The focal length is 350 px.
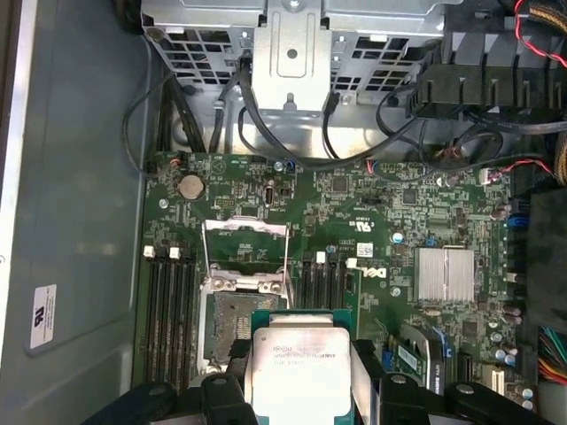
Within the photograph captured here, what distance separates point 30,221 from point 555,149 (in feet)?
1.069

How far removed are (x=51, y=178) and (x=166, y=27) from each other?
0.122m

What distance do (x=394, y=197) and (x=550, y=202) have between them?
106 mm

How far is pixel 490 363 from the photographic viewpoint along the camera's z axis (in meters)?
0.281

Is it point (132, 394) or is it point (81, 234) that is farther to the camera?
point (81, 234)

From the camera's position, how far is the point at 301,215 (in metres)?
0.291

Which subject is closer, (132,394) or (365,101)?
(132,394)

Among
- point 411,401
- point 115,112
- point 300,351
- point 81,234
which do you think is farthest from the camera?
point 115,112

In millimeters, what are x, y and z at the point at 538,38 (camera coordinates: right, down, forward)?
(160, -111, 216)

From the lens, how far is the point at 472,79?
220mm

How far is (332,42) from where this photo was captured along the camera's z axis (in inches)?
9.13

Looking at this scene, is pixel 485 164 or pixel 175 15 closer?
pixel 175 15

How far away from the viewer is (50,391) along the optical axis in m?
0.188

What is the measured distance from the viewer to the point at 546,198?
0.249 m

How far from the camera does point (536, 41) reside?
21.6 cm

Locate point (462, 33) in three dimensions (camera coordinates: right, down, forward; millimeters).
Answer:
(112, -114, 215)

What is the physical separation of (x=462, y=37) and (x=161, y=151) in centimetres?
23.5

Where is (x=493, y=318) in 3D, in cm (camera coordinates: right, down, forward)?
(17.2, 8.3, 28.3)

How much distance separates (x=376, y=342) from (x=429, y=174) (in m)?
0.143

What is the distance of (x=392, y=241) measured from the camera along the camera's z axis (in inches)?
11.32

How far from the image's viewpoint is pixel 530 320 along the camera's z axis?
0.865 feet

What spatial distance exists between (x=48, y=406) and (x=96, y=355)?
46 millimetres

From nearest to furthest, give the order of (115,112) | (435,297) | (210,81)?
(115,112) < (435,297) < (210,81)
